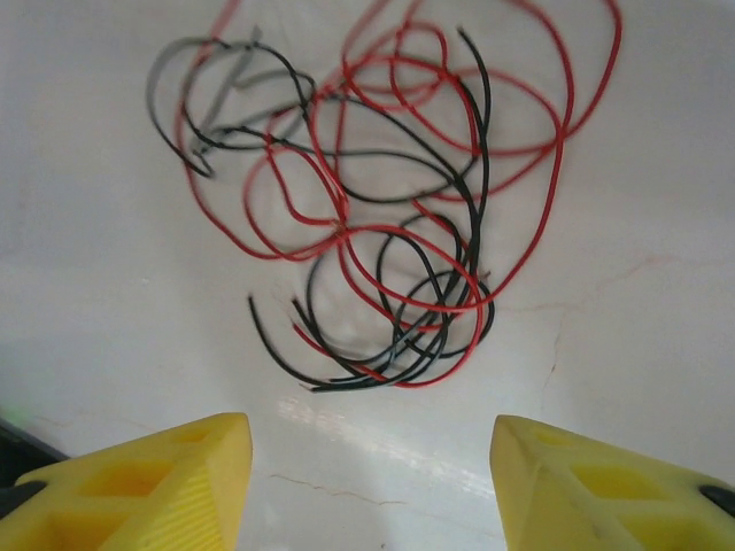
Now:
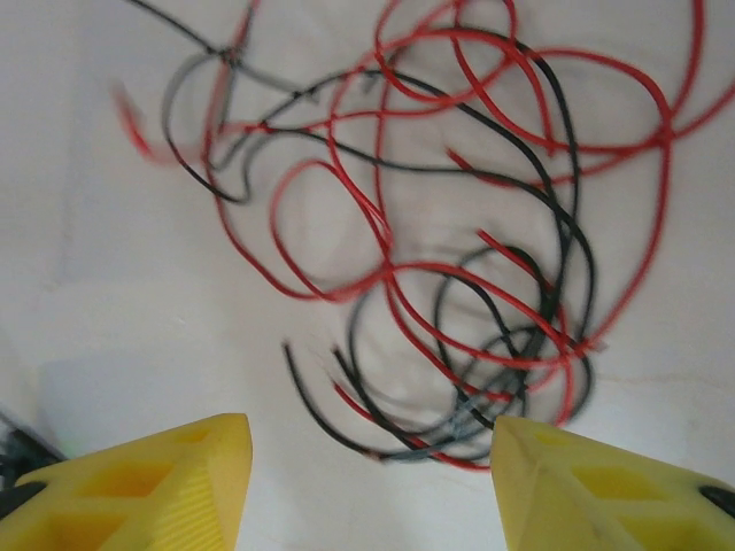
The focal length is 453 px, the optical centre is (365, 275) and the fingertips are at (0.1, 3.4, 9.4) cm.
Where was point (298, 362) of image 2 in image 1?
[260, 311]
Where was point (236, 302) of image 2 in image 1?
[203, 263]
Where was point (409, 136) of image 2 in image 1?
[362, 131]
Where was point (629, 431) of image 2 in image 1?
[516, 347]
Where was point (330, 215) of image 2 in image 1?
[293, 190]
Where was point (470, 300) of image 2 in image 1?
[405, 254]
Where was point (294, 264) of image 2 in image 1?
[261, 231]
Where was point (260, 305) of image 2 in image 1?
[227, 265]
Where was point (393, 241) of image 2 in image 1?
[347, 210]
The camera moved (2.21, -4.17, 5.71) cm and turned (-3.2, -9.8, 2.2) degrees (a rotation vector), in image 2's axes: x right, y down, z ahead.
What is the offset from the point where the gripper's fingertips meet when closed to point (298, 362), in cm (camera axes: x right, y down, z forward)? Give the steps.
Same point in image 1: (260, 311)
Lens distortion: small
With the camera's turn undone = (260, 311) rotated by (3.2, 9.8, -2.2) degrees = (340, 287)
Disparity in y = 287 - 362 = -75 px
Pixels from centre = 287 - 275 = 12 px
Depth = (focal length · move down - pixels from centre · move ahead) / disparity = (453 · (-4.17) - 12 · 5.71) / (-75) = (-1889.01 - 68.52) / (-75) = -1957.53 / (-75) = 26.1 cm
Right of the camera = (x - centre x) · depth / focal length = (298 - 365) · 26.1 / 453 = -3.9 cm
Down from the camera = (y - centre y) · depth / focal length = (362 - 275) · 26.1 / 453 = 5.0 cm
From the fingertips = (right, down, depth) - fingertips = (-3.9, 5.0, 26.1) - (0.1, 3.4, 9.4) = (-4.0, 1.6, 16.7) cm
Between the fingers? no
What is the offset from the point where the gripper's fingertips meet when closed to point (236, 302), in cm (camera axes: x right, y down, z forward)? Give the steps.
Same point in image 1: (203, 263)
Lens distortion: small
With the camera's turn undone = (203, 263) rotated by (3.2, 9.8, -2.2) degrees = (285, 243)
Disparity in y = 243 - 302 = -59 px
Pixels from centre = 243 - 275 = -32 px
Depth = (focal length · move down - pixels from centre · move ahead) / disparity = (453 · (-4.17) - (-32) · 5.71) / (-59) = (-1889.01 - (-182.72)) / (-59) = -1706.29 / (-59) = 28.9 cm
Right of the camera = (x - centre x) · depth / focal length = (236 - 365) · 28.9 / 453 = -8.2 cm
Down from the camera = (y - centre y) · depth / focal length = (302 - 275) · 28.9 / 453 = 1.7 cm
From the fingertips = (right, down, depth) - fingertips = (-8.2, 1.7, 28.9) - (0.1, 3.4, 9.4) = (-8.3, -1.7, 19.5) cm
Between the fingers? no
